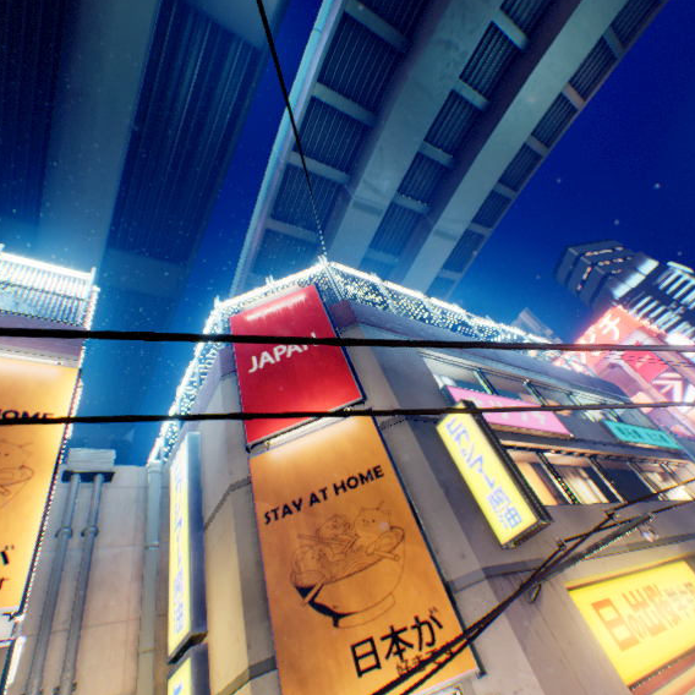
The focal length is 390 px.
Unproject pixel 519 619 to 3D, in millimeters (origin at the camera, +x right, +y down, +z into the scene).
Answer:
(2450, 3883, 5616)

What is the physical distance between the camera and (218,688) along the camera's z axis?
654 centimetres

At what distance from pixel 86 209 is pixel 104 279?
467 centimetres

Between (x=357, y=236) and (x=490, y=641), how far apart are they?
18.9 meters

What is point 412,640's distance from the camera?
213 inches

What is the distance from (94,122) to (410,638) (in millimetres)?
19897

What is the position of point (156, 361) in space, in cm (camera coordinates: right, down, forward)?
(-1291, 94, 2629)

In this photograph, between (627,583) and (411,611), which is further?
(627,583)

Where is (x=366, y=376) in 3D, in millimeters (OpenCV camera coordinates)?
(426, 649, 8872)

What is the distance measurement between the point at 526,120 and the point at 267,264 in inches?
611

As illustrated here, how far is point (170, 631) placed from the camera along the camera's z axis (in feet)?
27.0

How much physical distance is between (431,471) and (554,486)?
5.18 metres

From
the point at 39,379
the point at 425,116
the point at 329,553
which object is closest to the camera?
the point at 329,553

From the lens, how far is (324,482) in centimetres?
722

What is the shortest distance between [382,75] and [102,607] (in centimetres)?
2154

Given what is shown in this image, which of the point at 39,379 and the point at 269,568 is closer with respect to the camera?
the point at 269,568

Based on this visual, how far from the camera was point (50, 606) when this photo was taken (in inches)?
299

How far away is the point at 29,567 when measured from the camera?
5.26 metres

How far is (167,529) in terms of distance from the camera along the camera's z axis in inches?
396

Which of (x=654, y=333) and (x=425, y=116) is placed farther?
(x=654, y=333)

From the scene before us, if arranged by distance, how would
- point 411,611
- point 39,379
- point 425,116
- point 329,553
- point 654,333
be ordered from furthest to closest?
point 654,333
point 425,116
point 39,379
point 329,553
point 411,611

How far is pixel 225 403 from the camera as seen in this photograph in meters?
9.33

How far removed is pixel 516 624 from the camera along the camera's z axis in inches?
218
